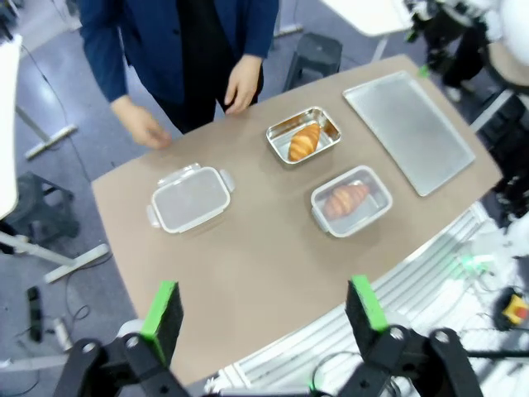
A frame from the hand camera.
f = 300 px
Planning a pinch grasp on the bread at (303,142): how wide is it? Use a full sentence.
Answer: A gripper closing on the bread at (303,142) needs an opening of about 6.5 cm.
